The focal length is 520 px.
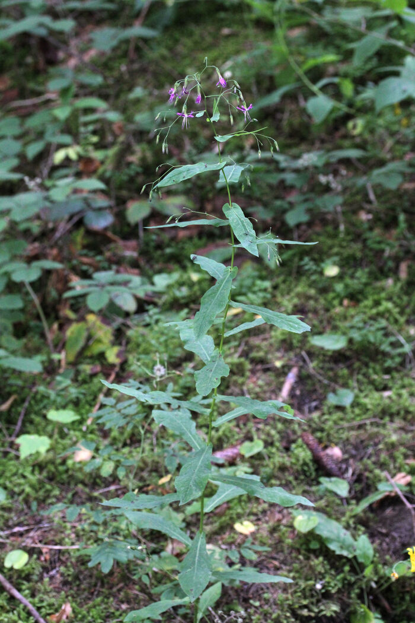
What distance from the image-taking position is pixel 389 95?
129 inches

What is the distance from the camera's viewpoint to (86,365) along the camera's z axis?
118 inches

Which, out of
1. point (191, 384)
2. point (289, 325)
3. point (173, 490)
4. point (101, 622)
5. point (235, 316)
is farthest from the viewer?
point (235, 316)

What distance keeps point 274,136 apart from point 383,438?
2.84 m

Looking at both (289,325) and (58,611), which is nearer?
(289,325)

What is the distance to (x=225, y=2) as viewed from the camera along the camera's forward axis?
5395 millimetres

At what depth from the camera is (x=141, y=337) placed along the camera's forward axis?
3.05 m

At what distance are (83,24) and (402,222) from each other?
4.49 metres

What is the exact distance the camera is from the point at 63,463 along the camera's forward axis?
250 cm

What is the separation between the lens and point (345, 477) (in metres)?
2.34

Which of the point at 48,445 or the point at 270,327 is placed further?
the point at 270,327

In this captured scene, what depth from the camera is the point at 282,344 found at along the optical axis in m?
2.99

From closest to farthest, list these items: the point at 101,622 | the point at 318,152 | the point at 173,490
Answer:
the point at 101,622
the point at 173,490
the point at 318,152

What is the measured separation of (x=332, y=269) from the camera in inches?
132

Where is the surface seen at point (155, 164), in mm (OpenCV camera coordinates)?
(-420, -1178, 4133)

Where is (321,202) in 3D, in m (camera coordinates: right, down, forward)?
(0.77, -0.73, 3.49)

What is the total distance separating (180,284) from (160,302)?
0.80ft

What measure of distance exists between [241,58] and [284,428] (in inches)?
144

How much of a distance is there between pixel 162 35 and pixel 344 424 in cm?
456

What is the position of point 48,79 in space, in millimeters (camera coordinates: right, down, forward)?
(-1656, -2414, 5375)

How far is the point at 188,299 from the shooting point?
3273mm

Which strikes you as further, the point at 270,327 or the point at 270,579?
the point at 270,327

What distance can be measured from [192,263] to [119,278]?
2.54 ft
